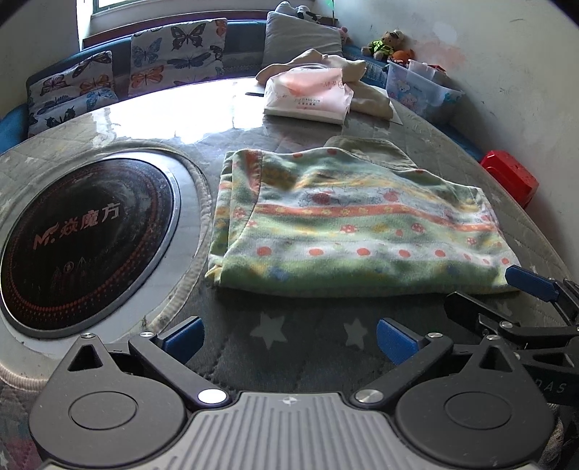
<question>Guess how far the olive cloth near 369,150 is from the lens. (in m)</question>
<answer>Around 0.302 meters</answer>
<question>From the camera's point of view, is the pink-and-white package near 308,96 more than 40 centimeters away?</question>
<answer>No</answer>
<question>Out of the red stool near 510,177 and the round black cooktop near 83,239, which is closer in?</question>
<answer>The round black cooktop</answer>
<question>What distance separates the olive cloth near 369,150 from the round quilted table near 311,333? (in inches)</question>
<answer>Around 9.3 inches</answer>
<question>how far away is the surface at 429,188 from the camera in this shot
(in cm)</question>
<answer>Around 26.6 centimeters</answer>
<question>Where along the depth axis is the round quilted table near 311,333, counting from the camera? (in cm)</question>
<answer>Around 17.4 centimeters</answer>
